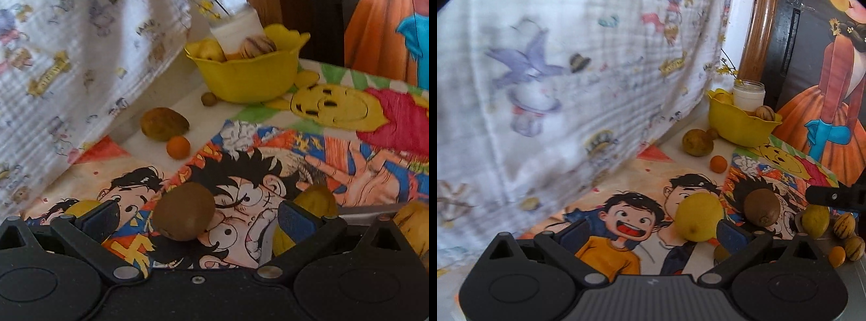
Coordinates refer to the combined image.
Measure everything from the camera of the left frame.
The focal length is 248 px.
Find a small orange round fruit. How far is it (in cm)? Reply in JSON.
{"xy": [177, 147], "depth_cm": 33.4}
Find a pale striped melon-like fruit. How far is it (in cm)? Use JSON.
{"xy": [257, 46], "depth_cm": 31.3}
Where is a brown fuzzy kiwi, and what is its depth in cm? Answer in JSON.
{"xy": [183, 211], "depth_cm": 21.7}
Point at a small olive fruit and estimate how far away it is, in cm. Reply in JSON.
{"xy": [207, 99], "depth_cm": 43.4}
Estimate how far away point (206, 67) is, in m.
0.375
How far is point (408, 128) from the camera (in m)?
0.267
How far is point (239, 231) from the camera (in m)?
0.229
